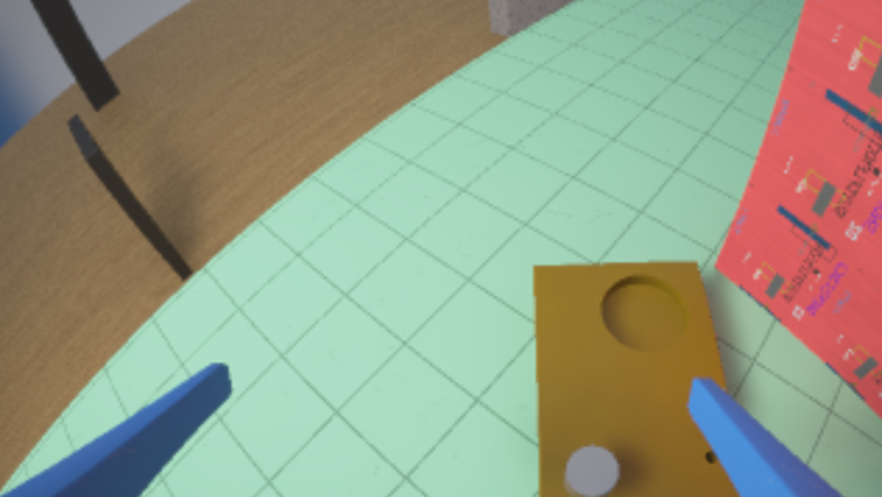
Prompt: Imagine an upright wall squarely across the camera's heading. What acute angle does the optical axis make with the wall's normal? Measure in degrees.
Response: About 49 deg.

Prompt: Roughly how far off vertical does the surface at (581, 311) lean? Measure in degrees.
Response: About 90 deg.

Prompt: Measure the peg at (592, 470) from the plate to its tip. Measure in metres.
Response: About 0.012 m.

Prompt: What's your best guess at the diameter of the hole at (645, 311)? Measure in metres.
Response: About 0.034 m.

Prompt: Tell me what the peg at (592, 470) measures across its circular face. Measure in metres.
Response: About 0.016 m.

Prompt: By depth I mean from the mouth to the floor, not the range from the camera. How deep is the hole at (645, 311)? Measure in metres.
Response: About 0.006 m.

